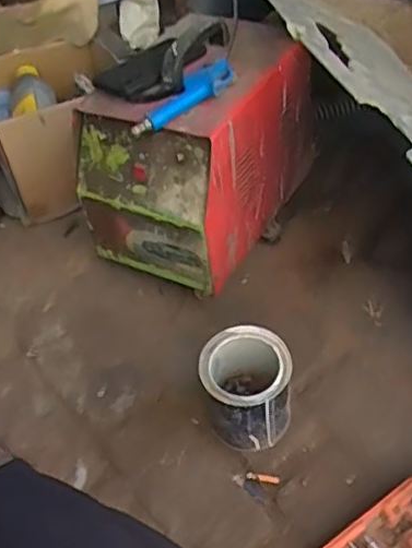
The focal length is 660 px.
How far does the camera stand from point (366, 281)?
3.195 ft

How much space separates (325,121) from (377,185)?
5.69 inches

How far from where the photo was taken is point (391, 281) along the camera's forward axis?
963 mm

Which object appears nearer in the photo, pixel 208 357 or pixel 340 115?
pixel 208 357

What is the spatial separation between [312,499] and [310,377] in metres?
0.168

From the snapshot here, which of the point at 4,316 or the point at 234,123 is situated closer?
the point at 234,123

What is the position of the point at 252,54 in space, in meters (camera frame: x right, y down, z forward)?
(0.066, -0.308, 0.942)

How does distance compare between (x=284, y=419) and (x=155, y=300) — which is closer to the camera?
(x=284, y=419)

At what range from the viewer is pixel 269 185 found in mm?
976

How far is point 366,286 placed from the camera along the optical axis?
3.171 ft

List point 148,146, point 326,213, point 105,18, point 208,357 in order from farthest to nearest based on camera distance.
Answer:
point 105,18 > point 326,213 > point 148,146 > point 208,357

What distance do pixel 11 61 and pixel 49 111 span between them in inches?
6.80

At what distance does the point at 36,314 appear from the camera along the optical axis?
38.82 inches

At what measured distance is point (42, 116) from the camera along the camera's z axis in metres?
1.027

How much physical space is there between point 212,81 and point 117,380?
0.410 m

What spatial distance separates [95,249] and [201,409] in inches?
11.83

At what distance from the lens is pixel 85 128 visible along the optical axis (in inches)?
35.13

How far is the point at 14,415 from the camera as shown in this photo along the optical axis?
0.917 meters

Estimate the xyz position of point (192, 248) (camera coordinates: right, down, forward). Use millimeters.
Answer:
(-17, -34, 881)

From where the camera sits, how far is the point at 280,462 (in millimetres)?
820

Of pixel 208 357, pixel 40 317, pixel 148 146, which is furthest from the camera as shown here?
pixel 40 317

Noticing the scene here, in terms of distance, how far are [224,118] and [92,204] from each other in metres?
0.236

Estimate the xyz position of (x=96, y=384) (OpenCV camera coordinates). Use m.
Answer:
(-0.150, 0.152, 0.902)
